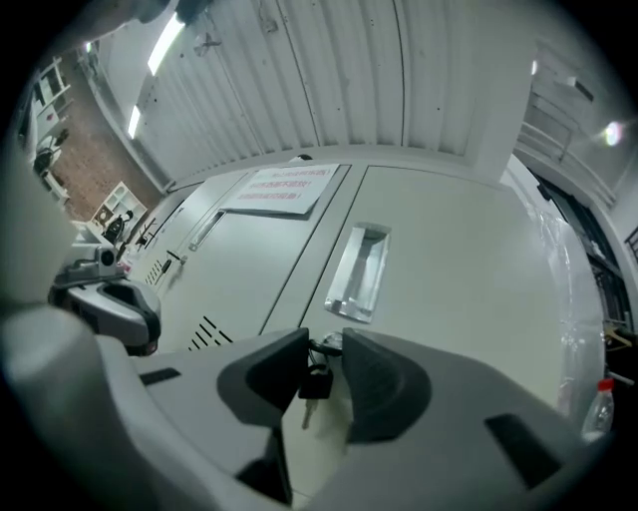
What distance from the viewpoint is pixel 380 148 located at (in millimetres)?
1013

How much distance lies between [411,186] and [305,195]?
15.8 centimetres

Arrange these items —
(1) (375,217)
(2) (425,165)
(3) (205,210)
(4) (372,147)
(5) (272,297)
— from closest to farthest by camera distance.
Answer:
(5) (272,297), (1) (375,217), (2) (425,165), (3) (205,210), (4) (372,147)

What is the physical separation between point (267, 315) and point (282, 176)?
270 millimetres

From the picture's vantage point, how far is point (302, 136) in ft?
3.94

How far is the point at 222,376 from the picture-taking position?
3.9cm

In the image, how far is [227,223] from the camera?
23.8 centimetres

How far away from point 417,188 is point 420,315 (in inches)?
6.90

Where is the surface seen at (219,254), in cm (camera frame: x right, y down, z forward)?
(-15.4, -0.1, 19.8)

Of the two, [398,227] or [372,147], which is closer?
[398,227]

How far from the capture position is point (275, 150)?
141.1 centimetres

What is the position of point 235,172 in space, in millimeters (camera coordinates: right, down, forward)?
(-277, -260, 401)

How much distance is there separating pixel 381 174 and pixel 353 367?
25.6cm

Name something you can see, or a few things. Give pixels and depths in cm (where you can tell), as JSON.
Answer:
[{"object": "black fob", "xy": [313, 379]}, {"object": "recessed metal handle", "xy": [358, 271], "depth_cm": 13.8}]

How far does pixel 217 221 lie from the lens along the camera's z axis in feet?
0.83

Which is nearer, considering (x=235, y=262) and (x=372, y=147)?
(x=235, y=262)

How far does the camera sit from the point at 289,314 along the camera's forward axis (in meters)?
0.13

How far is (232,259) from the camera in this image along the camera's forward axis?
0.602 ft
